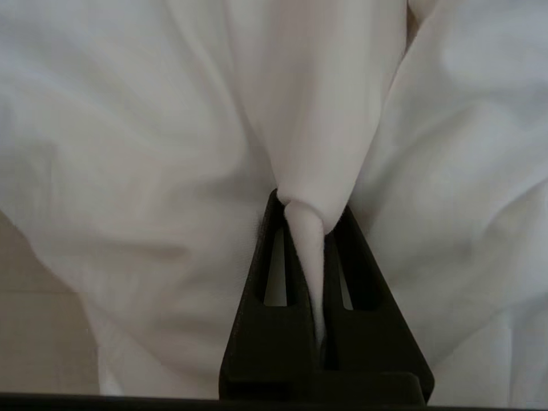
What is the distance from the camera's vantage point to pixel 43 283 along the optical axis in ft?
2.399

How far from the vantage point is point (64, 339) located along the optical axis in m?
0.718

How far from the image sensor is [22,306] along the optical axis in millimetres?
724

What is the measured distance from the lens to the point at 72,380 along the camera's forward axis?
70.7 cm

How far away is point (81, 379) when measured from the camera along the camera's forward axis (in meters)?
0.708

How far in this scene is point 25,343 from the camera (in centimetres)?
71.5

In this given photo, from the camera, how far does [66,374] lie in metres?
0.708

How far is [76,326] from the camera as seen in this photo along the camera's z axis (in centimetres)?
72.3

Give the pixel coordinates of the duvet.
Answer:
[316, 114]
